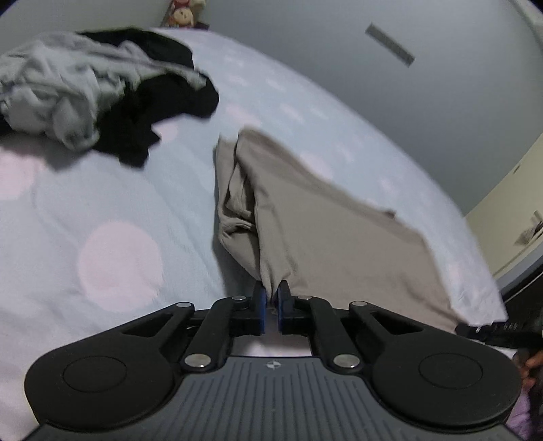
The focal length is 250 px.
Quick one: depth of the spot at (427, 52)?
The spot at (427, 52) has a depth from the camera of 1243 mm.
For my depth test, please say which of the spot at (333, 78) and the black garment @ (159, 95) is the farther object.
Ranking the spot at (333, 78) and the black garment @ (159, 95) by depth, the farther comes out as the spot at (333, 78).
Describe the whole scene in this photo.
A black gripper reaches in from the bottom of the view and meets a folded grey-brown cloth lying on a pale, patterned sheet. Rumpled grey and black fabrics lie at the upper left, and part of another dark device is visible at the right edge.
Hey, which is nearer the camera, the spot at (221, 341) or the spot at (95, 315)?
In the depth comparison of the spot at (221, 341) and the spot at (95, 315), the closer one is the spot at (221, 341).
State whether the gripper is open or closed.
The gripper is closed, with its fingertips together on the cloth.
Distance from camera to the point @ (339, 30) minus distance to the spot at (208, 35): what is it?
Compared with the spot at (208, 35), the point @ (339, 30) is farther from the lens by 533 mm.
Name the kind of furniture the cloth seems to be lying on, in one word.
Bed
